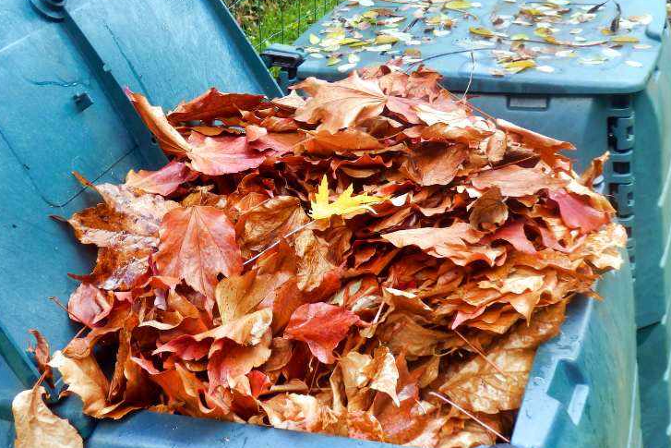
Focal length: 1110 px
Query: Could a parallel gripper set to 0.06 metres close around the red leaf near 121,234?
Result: no
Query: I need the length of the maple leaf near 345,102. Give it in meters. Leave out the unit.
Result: 0.17
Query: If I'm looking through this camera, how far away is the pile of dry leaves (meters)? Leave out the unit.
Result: 1.49
